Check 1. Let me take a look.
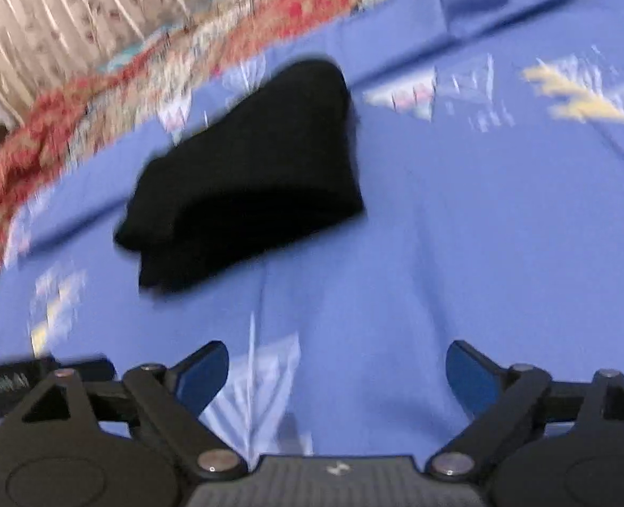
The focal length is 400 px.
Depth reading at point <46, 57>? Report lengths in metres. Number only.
1.163
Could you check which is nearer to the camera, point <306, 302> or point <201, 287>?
point <306, 302>
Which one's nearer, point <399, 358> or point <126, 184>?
point <399, 358>
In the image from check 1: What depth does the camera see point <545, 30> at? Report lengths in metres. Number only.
0.349
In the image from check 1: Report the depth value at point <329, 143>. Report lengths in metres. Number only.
0.285
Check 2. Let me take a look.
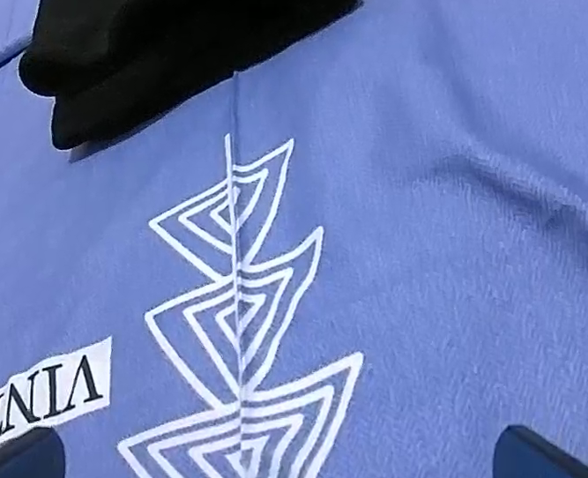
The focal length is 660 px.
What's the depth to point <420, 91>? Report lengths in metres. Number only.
0.266
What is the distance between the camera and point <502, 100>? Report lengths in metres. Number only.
0.243
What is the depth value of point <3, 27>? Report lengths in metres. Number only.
0.626
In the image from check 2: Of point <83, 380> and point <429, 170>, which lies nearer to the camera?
point <429, 170>
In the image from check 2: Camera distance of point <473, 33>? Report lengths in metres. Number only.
0.278
